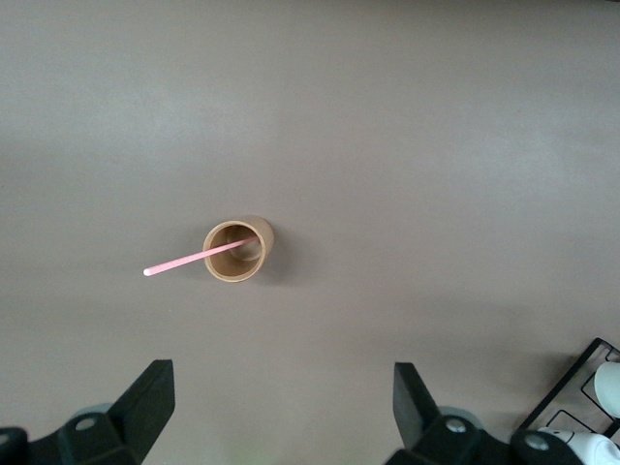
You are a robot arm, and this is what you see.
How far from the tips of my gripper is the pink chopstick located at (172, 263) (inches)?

Approximately 11.6 inches.

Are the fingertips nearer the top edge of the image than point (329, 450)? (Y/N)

Y.

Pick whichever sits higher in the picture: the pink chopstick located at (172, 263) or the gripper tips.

The pink chopstick located at (172, 263).

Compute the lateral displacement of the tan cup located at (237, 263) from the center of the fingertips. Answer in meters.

Left 0.100 meters.

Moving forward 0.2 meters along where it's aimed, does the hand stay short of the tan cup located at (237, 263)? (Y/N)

Y.

